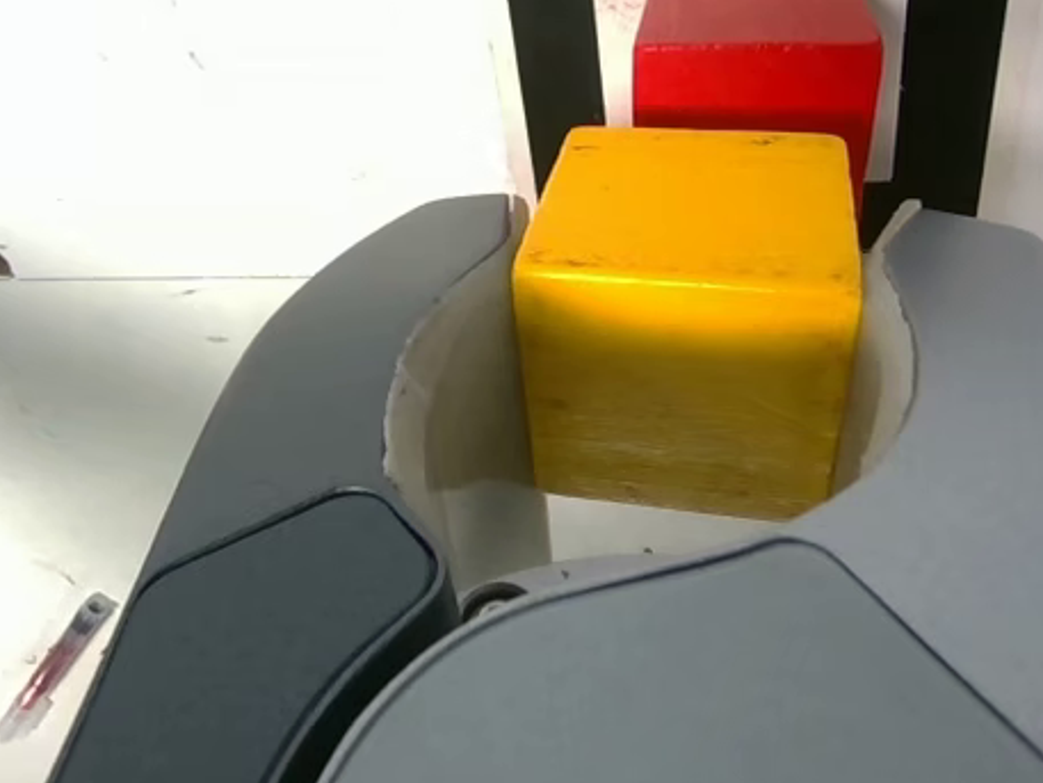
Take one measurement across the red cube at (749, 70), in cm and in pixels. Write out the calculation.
Actual size ≈ 4.0 cm
Opposite edges: (633, 50), (880, 94)
Size in pixels = √((880 - 633)² + (94 - 50)²) = 251 px
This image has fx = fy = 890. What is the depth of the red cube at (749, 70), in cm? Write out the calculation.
Depth = focal length × actual size / size in pixels = 890 × 4.0 / 251 = 14.2 cm
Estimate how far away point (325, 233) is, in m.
0.230
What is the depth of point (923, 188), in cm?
19.3
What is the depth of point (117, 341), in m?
0.267
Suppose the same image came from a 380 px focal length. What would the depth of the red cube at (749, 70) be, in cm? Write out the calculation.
Depth = focal length × actual size / size in pixels = 380 × 4.0 / 251 = 6.1 cm
